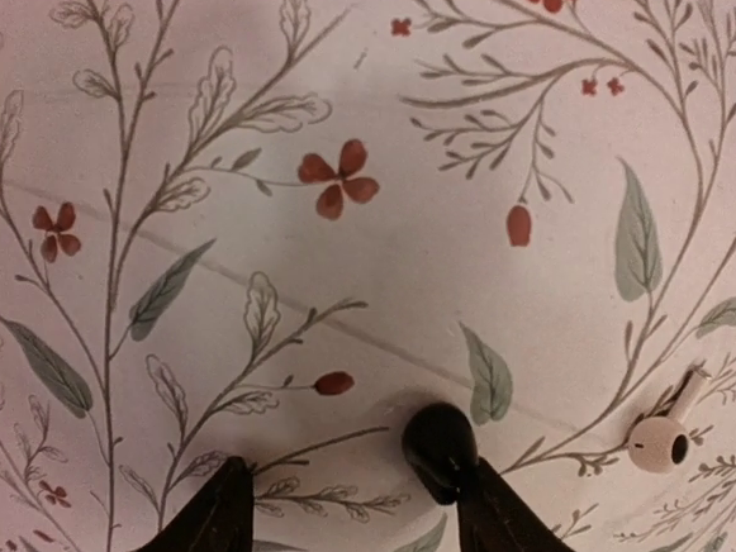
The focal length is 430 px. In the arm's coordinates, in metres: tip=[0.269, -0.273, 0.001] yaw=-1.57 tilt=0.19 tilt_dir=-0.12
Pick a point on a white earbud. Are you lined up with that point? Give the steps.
White earbud: at (658, 438)
Spot straight below the gripper: (355, 474)
Offset right in the picture ≈ 0.076 m
Offset up in the picture ≈ 0.009 m
Picture right, in the arm's axes = (cos(yaw), sin(yaw)) = (cos(-1.57), sin(-1.57)) = (0.001, -1.000)
Picture up, in the arm's axes = (-sin(yaw), cos(yaw)) = (1.000, 0.001)
Move = offset right × picture right + offset up × picture up = 0.076 × (0.001, -1.000) + 0.009 × (1.000, 0.001) = (0.009, -0.076) m
Goal = tip + move = (0.269, -0.273) + (0.009, -0.076) = (0.278, -0.349) m
Distance to move = √(0.009² + (-0.076)²) = 0.077 m
Lined up (within 0.02 m)? 0.077 ≥ 0.02, so no
